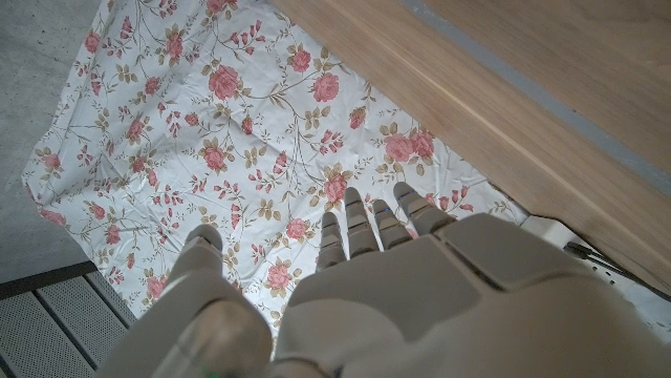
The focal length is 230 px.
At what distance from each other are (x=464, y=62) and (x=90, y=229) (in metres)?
1.023

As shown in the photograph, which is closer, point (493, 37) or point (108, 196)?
point (493, 37)

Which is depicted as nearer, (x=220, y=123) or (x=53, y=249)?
(x=220, y=123)

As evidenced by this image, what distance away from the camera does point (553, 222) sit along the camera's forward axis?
38.9cm

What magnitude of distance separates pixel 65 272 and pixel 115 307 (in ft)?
1.051

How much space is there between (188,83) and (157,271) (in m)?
0.479

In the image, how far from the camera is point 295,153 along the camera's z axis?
21.76 inches

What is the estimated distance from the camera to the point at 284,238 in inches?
21.74

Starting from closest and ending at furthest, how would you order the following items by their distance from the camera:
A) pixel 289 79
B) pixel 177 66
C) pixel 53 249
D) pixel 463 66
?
pixel 463 66 < pixel 289 79 < pixel 177 66 < pixel 53 249

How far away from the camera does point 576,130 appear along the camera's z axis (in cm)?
21.5

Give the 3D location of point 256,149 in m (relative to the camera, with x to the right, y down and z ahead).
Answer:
(-0.182, -0.102, 0.580)

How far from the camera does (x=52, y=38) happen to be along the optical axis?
0.701 meters

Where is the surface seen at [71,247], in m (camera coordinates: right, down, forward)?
(-1.388, 0.262, 1.259)

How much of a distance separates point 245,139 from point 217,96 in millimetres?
135

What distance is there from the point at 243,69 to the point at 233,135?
15.2 centimetres

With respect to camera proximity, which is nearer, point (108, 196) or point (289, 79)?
point (289, 79)

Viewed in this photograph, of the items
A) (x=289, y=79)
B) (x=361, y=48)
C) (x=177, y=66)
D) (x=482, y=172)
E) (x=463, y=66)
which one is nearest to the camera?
(x=463, y=66)

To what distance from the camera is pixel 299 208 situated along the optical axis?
1.782 ft

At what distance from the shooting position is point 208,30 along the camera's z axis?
0.606m

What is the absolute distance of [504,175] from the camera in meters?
0.401

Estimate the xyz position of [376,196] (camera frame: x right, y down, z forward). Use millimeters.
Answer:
(102, 5, 504)

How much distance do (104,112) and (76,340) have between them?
1.065 meters

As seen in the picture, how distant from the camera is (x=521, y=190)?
39.8 centimetres
